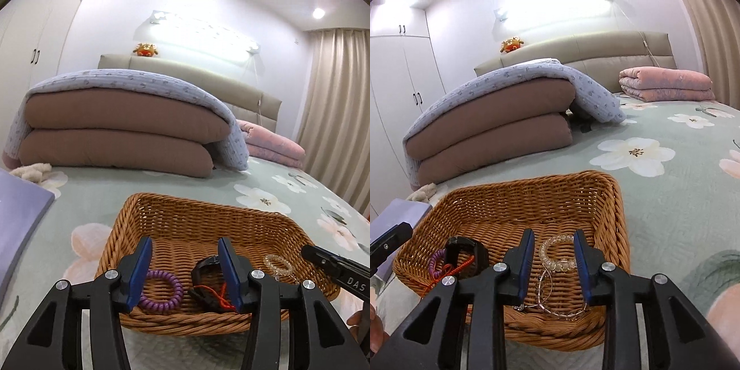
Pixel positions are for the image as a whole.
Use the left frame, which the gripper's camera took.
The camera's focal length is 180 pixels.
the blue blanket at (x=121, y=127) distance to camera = 431 mm.
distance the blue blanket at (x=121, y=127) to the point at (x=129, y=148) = 60 mm.
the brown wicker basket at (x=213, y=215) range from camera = 264 mm.
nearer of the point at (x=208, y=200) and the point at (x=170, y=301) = The point at (x=170, y=301).
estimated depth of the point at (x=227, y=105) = 1526 mm.
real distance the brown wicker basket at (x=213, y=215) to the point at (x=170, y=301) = 147 mm.
